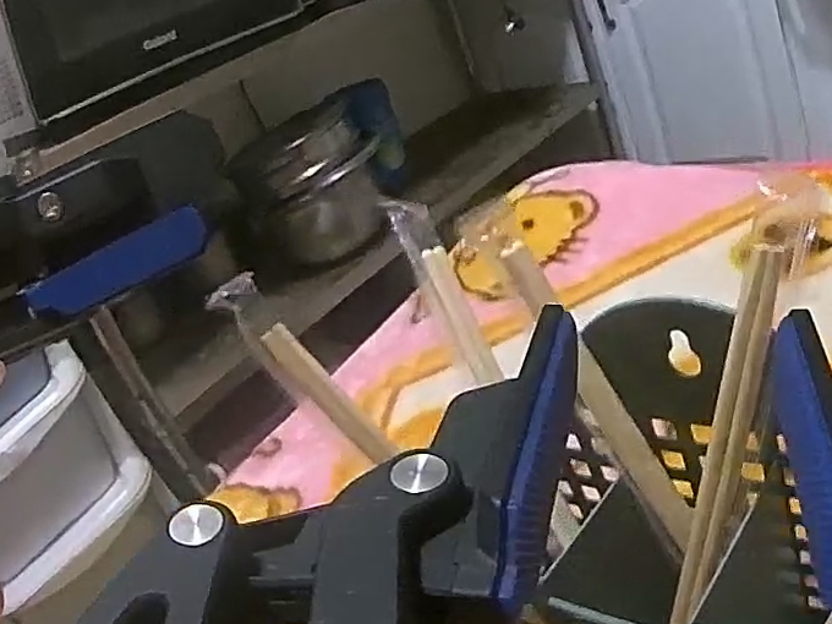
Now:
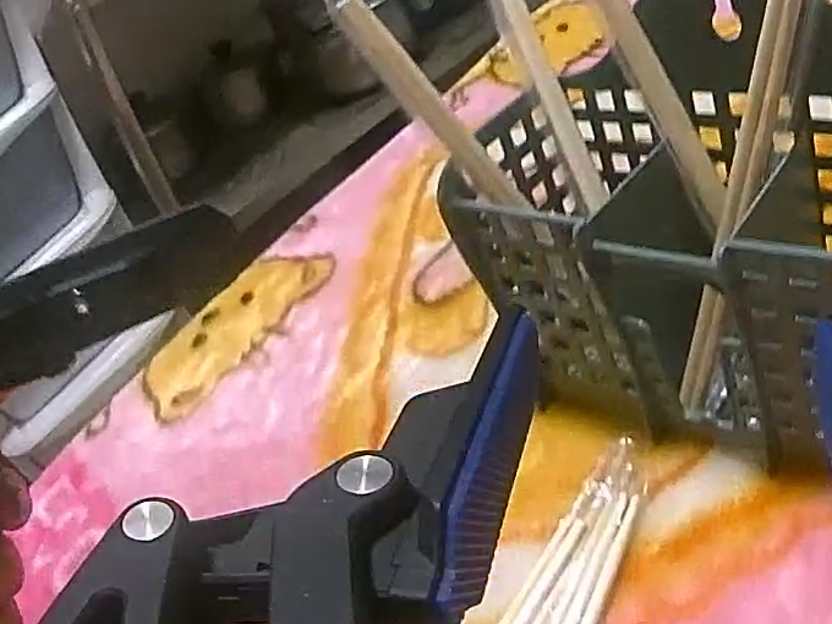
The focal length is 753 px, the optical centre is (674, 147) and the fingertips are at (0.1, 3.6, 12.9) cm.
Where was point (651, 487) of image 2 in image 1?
out of view
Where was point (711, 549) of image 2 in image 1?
out of view
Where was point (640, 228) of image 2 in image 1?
[600, 583]
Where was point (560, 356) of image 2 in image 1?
out of view
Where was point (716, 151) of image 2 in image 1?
[679, 471]
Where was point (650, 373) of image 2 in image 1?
out of view
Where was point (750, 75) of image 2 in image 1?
[713, 416]
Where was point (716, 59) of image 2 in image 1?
[676, 391]
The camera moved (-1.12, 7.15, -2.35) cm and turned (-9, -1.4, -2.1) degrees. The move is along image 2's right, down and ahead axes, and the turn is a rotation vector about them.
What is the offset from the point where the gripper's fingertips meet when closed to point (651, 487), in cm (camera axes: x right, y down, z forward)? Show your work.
Match in image 1: out of view, so can't triangulate
Estimated depth ≈ 25.9 cm
Right of the camera ≈ -0.9 cm
Down from the camera ≈ 12.6 cm
From the fingertips = (right, down, depth) - fingertips = (-0.9, 12.6, 25.9) - (0.1, 3.6, 12.9) = (-1.0, 9.0, 13.0) cm
Between the fingers? no
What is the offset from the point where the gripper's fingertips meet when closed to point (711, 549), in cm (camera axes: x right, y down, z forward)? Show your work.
Match in image 1: out of view, so can't triangulate
Estimated depth ≈ 23.0 cm
Right of the camera ≈ 1.3 cm
Down from the camera ≈ 13.7 cm
From the fingertips = (right, down, depth) - fingertips = (1.3, 13.7, 23.0) - (0.1, 3.6, 12.9) = (1.2, 10.1, 10.1) cm
Between the fingers? no
